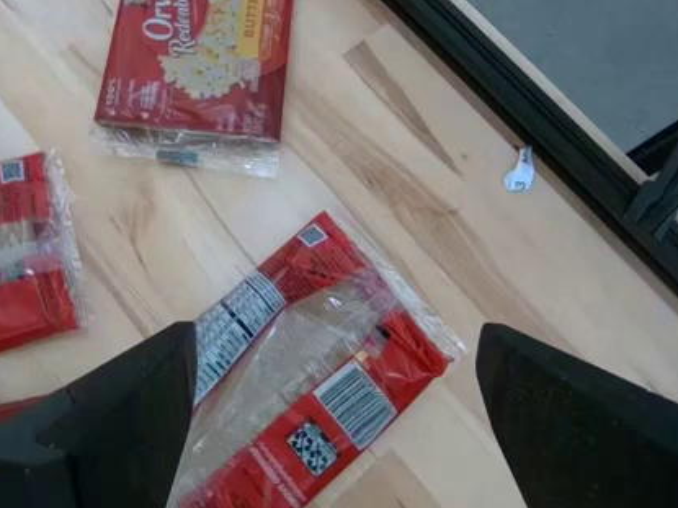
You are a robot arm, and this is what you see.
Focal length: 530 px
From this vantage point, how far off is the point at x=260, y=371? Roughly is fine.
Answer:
Somewhere near 27 cm.
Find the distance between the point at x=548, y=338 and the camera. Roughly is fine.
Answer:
About 30 cm from the camera.
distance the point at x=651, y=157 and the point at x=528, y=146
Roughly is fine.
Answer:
Somewhere around 8 cm.
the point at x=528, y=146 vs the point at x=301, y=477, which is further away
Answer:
The point at x=528, y=146 sits farther back.
